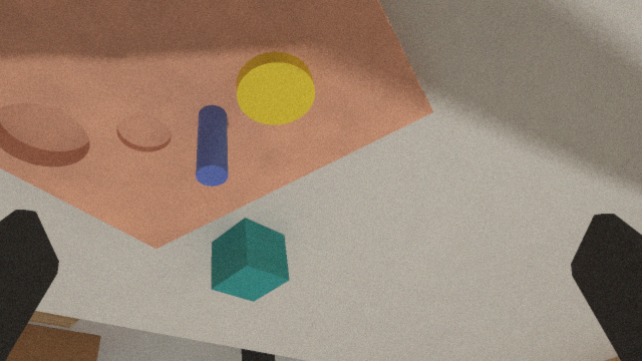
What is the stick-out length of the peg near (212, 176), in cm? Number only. 3.4
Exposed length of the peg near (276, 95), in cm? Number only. 0.7
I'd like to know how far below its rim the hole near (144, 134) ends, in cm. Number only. 0.3
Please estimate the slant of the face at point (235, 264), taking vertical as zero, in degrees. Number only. 0
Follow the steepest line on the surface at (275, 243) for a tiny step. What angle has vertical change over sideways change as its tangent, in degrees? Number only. 90
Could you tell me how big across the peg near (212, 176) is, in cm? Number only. 1.2
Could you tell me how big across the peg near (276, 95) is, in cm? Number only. 3.1
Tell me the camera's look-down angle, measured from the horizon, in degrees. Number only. 39
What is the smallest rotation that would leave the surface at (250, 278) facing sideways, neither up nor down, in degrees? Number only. 90
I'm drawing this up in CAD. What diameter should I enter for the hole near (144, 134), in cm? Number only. 2.2
